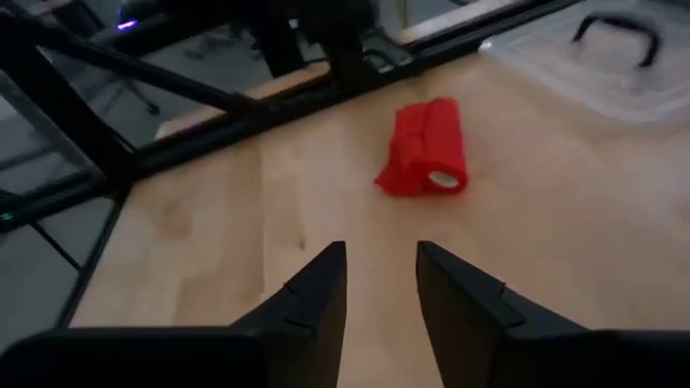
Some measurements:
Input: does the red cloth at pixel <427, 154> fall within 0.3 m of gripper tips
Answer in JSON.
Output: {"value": true}
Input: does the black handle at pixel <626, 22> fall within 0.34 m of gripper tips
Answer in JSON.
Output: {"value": false}
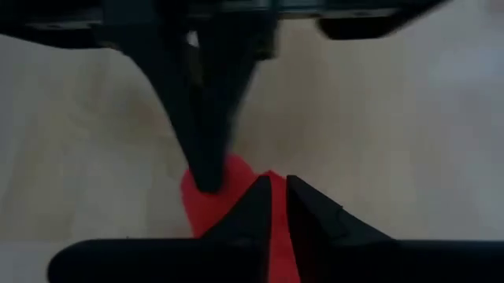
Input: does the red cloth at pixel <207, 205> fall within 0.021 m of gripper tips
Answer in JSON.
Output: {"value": false}
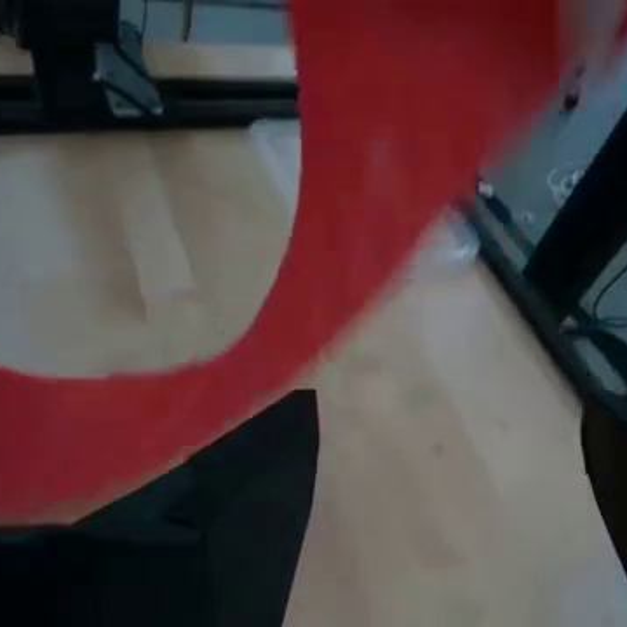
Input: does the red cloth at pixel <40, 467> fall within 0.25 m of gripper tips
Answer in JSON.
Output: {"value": false}
